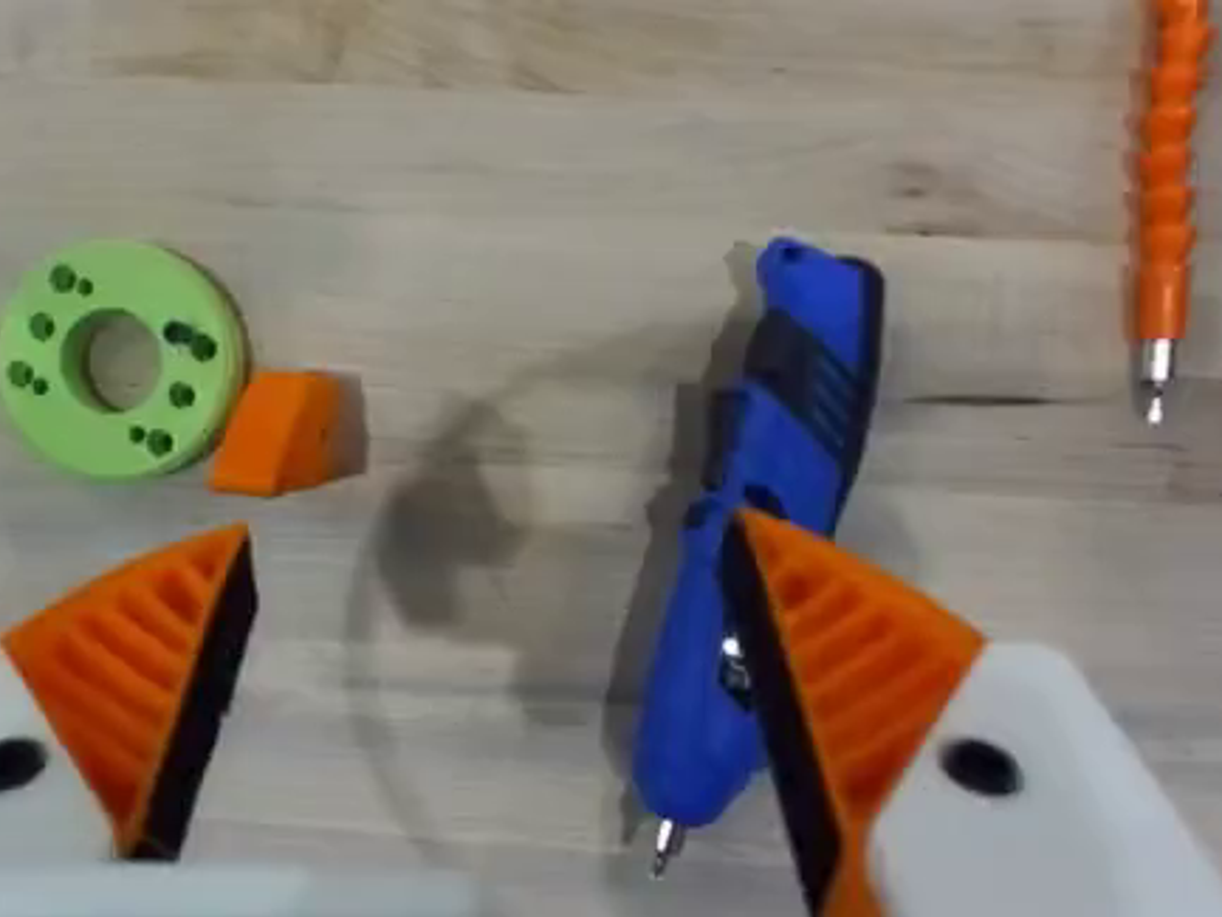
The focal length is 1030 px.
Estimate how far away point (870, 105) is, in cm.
37.2
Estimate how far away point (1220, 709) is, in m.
0.38
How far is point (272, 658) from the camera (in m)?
0.40
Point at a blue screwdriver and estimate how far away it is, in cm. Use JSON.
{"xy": [794, 413], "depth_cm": 34.4}
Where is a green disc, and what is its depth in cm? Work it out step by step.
Location: (108, 277)
Edge pixels: (119, 241), (119, 478)
Apparent size = 478 - 241 = 237 px
Physical size ~ 8.6 cm
Depth = focal length * physical size / apparent size = 1030 * 8.6 / 237 = 37.4 cm
